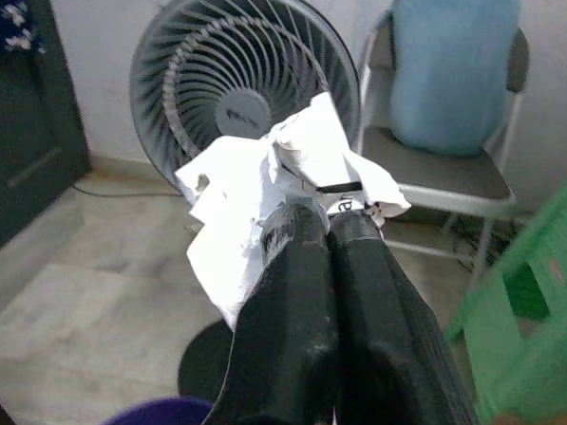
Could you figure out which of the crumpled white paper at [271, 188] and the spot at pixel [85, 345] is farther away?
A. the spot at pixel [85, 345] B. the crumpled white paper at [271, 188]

A. the spot at pixel [85, 345]

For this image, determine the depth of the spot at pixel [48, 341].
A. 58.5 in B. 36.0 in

B. 36.0 in

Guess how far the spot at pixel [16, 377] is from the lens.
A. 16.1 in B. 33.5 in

B. 33.5 in

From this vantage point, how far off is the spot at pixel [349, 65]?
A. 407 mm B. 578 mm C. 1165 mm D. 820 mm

A. 407 mm

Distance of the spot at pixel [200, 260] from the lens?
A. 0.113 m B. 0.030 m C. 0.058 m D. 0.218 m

A. 0.113 m

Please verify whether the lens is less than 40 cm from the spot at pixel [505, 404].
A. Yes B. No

B. No

